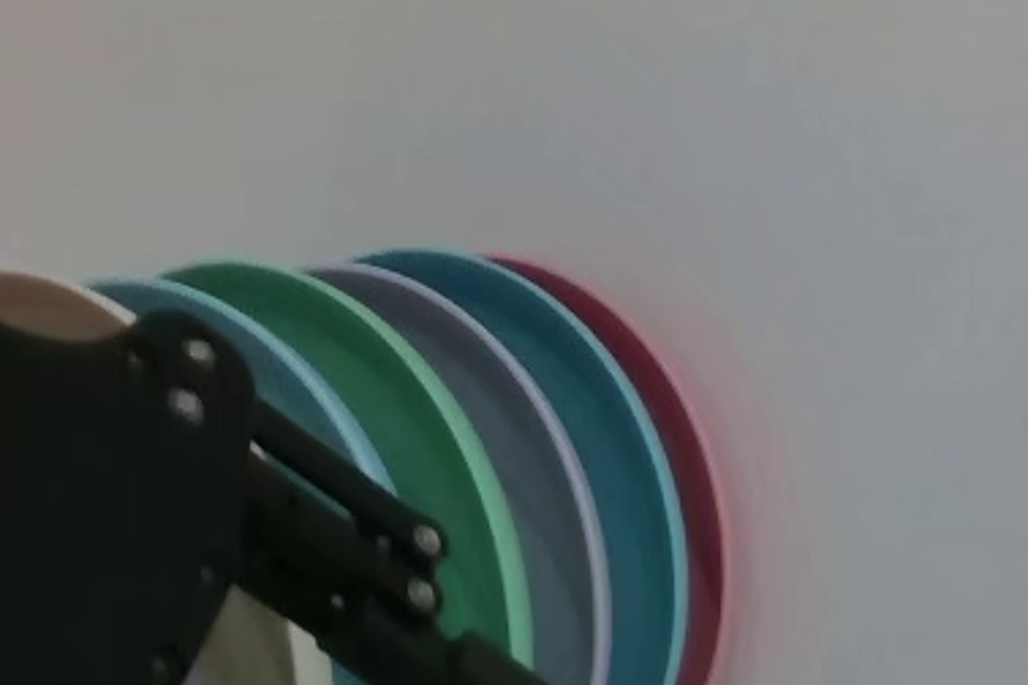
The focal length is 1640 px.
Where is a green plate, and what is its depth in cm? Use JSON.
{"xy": [431, 449], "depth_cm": 39.6}
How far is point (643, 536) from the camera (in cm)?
45.0
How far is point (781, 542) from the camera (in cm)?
48.6
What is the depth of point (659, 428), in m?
0.464
